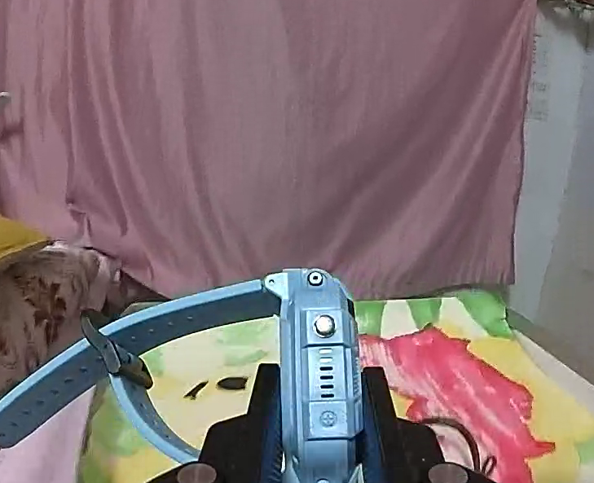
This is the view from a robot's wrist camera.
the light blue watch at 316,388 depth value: 10.4cm
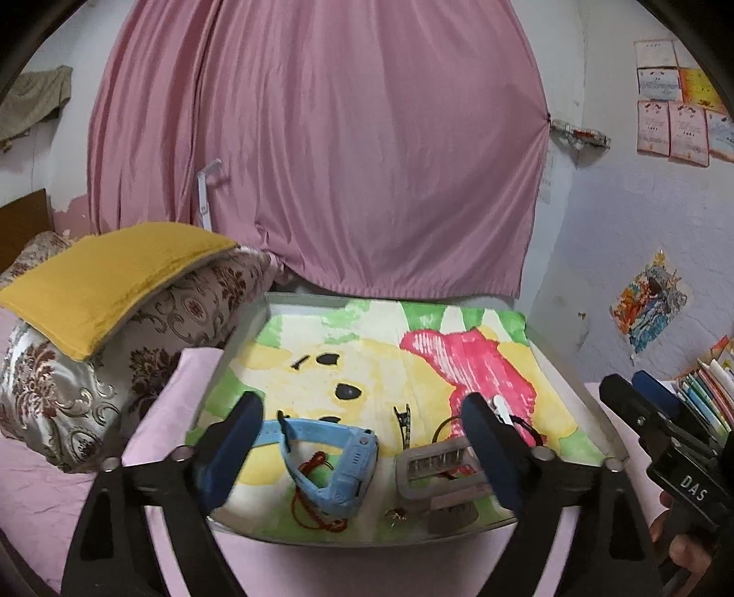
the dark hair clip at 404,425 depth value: 21.3cm
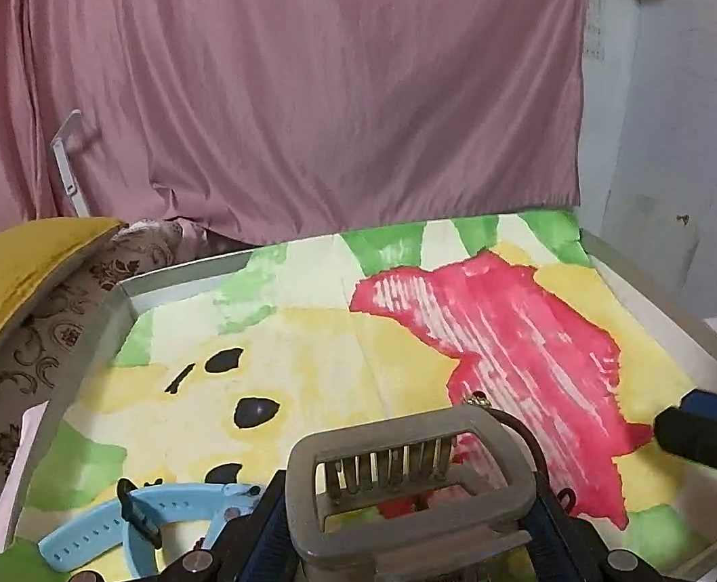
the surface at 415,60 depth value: 99.9cm
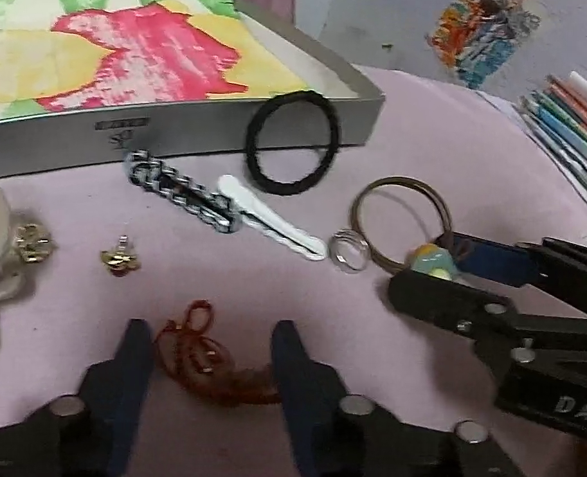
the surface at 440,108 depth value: 38.4cm
